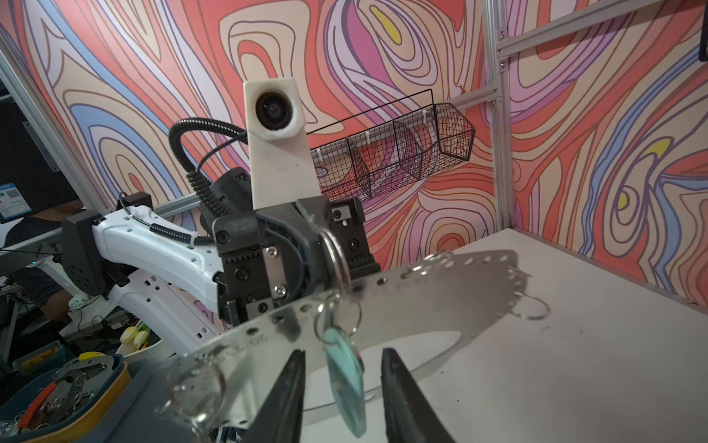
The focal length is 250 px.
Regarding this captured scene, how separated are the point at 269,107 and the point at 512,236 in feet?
2.580

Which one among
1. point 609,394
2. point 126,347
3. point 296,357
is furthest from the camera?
point 126,347

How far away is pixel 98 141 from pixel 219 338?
71.5 cm

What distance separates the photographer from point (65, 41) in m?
0.499

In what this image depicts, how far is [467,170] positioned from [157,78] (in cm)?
81.3

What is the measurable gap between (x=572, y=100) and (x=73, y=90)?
105.7 centimetres

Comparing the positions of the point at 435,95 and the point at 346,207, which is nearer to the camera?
the point at 346,207

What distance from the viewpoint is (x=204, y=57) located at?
54.4cm

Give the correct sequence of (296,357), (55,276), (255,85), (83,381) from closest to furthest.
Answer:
(296,357) → (255,85) → (55,276) → (83,381)

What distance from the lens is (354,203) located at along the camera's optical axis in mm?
185

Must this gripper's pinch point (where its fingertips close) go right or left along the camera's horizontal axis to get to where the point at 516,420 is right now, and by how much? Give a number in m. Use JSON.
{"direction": "right", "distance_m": 0.252}

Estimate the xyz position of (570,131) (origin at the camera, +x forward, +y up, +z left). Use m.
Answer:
(0.543, 0.184, -0.508)

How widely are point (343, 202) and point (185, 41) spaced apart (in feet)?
1.946

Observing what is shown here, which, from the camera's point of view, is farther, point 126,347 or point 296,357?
point 126,347

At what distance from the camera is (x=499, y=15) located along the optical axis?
60.0 centimetres

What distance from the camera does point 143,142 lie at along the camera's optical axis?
1.876ft

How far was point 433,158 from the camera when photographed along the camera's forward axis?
2.208 feet

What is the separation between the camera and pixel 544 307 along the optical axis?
0.488m

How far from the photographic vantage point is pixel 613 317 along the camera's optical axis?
431 mm

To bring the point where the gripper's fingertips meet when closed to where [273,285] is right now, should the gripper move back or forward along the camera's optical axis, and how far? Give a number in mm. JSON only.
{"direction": "forward", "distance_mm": 47}

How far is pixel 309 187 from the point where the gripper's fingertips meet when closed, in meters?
0.113

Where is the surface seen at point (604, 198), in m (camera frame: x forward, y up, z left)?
(0.517, 0.045, -0.556)

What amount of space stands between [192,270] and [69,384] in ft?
2.085

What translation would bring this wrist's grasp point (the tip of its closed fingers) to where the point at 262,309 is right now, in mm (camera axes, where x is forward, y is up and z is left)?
(65, -2, 48)

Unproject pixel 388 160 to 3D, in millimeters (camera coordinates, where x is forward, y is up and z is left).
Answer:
(676, 154, -132)

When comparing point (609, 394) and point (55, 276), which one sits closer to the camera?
point (55, 276)

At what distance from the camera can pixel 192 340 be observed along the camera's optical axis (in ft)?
1.179
